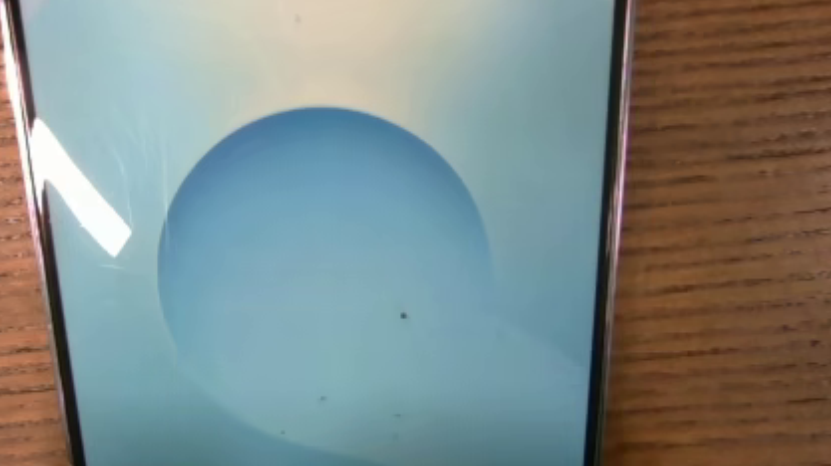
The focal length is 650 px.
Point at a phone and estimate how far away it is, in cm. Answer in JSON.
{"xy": [321, 138], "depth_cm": 7.9}
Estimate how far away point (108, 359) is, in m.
0.086
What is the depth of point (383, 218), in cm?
8.2
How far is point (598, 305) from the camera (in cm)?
8.7
